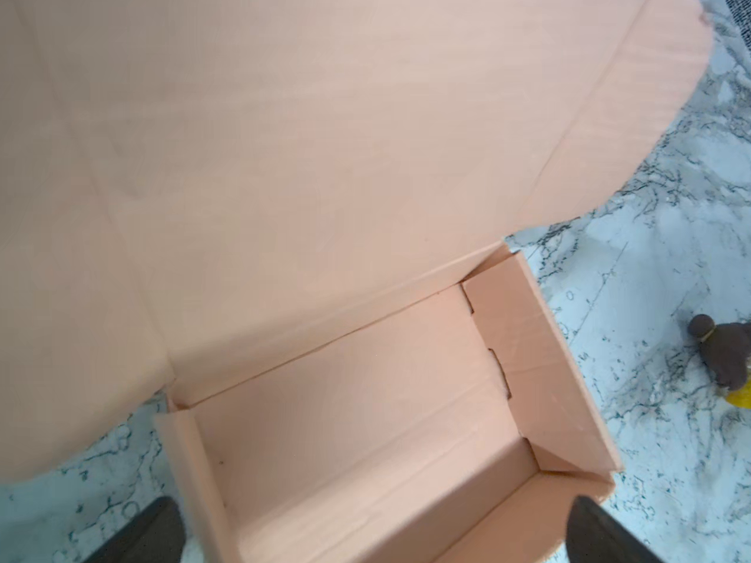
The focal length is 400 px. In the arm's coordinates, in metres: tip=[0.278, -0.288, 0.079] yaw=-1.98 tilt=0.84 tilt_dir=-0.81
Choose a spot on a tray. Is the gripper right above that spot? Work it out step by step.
Tray: pixel (369, 452)
Where the gripper would land: (297, 477)
Error right in the picture ≈ 0.031 m
Error up in the picture ≈ 0.008 m
Picture right, in the arm's axes = (cos(yaw), sin(yaw)) = (cos(-1.98), sin(-1.98)) = (-0.398, -0.917)
Picture up, in the arm's axes = (-sin(yaw), cos(yaw)) = (0.917, -0.398)
Move = error right × picture right + error up × picture up = 0.031 × (-0.398, -0.917) + 0.008 × (0.917, -0.398) = (-0.005, -0.032) m
Target = tip + move = (0.278, -0.288) + (-0.005, -0.032) = (0.273, -0.320) m
Distance to move = √((-0.005)² + (-0.032)²) = 0.032 m
Lined up (within 0.02 m)? 0.032 ≥ 0.02, so no
